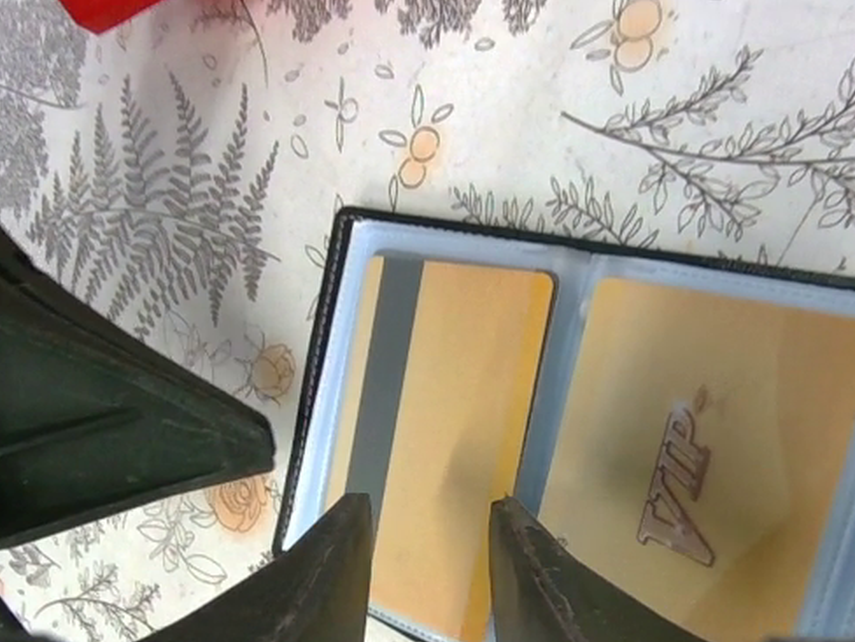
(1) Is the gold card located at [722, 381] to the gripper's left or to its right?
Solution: right
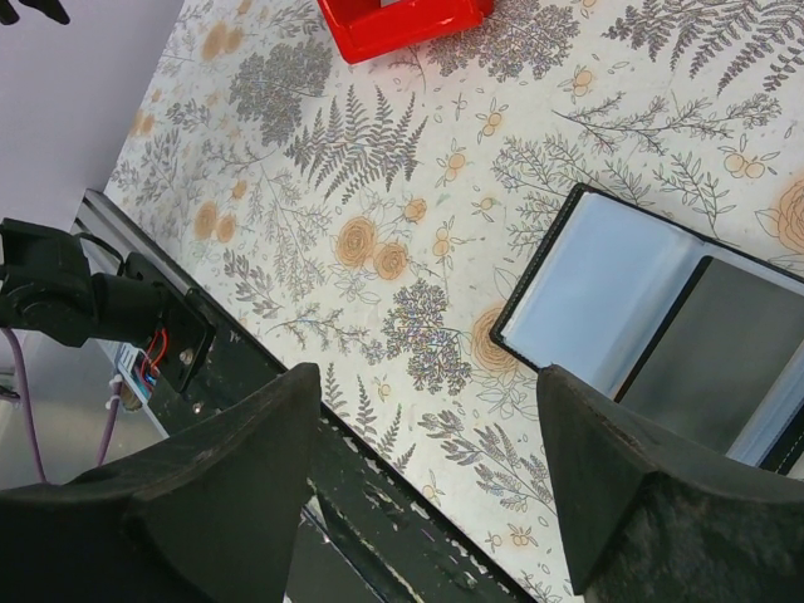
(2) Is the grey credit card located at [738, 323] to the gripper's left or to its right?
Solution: right
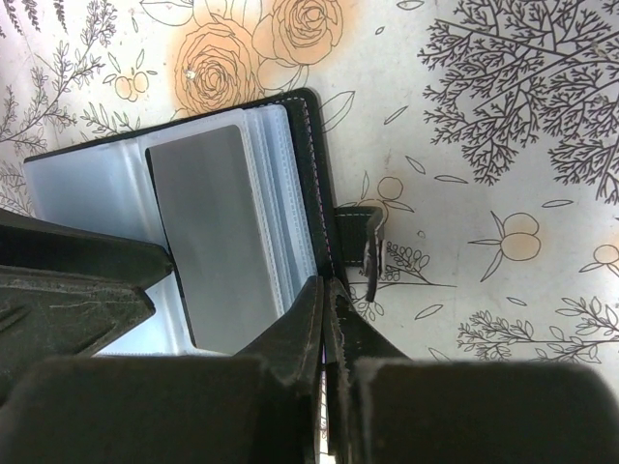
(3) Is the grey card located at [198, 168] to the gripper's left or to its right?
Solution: left
